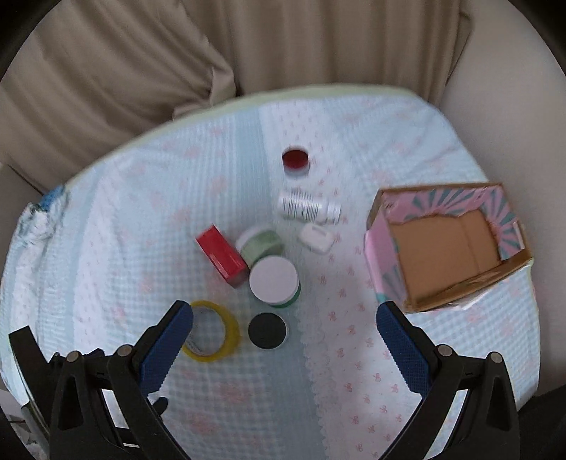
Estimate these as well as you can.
Can you tell how far the black-lidded jar located at (267,332) is from the camera? (in centimeters) No need to be exact.
Roughly 28 cm from the viewpoint.

Estimate how far from the lens the yellow tape roll located at (211,332) is. (in centimeters) No need to be exact.
Around 32 cm.

Between the surface at (387,94) and the white lid located at (274,281), what's closest to the camera?
The white lid located at (274,281) is the nearer one.

For the open pink cardboard box located at (446,248) and the bed cover located at (389,382), whose distance to the camera is larger?
The open pink cardboard box lies farther out.

Find the real distance, not the image one, between the surface at (387,94) and the surface at (109,328). (in centimeters) No need to be exact.
roughly 99 cm

distance from camera to the surface at (242,181)? (in centimeters) No need to be exact.
Depth: 43 cm.

From where this photo was taken, how far away is the pale green jar located at (260,244)? (in centimeters) No need to be exact.
Roughly 32 cm.

What's nearer the camera in this picture, the red-lidded jar located at (295,163) or the surface at (248,390)?
The surface at (248,390) is nearer the lens.

